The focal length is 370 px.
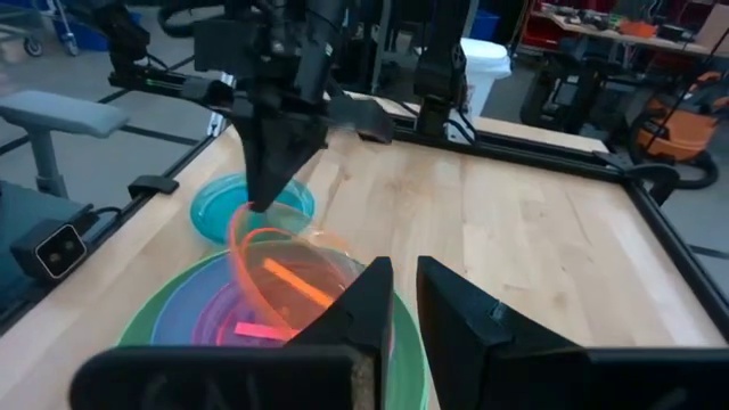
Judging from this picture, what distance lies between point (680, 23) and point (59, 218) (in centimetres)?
315.0

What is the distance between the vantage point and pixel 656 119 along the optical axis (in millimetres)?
2262

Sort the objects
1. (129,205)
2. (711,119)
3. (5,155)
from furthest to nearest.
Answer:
(711,119) > (5,155) > (129,205)

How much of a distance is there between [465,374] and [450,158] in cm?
58.7

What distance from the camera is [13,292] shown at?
344 mm

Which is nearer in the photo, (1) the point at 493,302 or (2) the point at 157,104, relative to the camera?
(1) the point at 493,302

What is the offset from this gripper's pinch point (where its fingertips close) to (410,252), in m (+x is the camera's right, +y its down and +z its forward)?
(0.044, 0.037, 0.337)

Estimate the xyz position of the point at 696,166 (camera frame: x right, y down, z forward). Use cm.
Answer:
(215.4, -25.6, 236.8)

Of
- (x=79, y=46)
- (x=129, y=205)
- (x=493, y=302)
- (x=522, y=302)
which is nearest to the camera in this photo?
(x=493, y=302)

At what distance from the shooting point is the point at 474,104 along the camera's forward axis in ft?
7.085

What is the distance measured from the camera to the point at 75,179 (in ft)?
5.458

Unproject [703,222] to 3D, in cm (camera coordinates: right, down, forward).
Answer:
(178.9, 8.8, 192.7)

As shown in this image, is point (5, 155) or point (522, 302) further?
point (5, 155)

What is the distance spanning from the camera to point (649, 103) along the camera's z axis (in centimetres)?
234.2

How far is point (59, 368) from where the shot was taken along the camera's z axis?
301 millimetres

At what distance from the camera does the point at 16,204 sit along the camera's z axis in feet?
1.410

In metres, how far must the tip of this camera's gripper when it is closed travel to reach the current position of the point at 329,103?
0.182

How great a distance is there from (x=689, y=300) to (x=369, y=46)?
8.095ft

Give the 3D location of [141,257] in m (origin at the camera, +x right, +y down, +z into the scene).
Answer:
(-0.242, 0.056, 0.394)

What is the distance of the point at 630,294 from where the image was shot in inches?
17.10

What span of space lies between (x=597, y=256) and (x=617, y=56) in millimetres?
2773

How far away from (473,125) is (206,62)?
1.866 ft

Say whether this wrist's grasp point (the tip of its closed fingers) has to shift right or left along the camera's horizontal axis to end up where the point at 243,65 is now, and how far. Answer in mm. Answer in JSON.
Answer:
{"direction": "left", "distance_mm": 91}

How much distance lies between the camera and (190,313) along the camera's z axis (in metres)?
0.316

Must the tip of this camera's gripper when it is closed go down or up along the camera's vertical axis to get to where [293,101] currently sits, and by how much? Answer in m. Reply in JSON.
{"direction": "up", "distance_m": 0.099}

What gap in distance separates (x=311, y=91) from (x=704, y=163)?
3066 millimetres
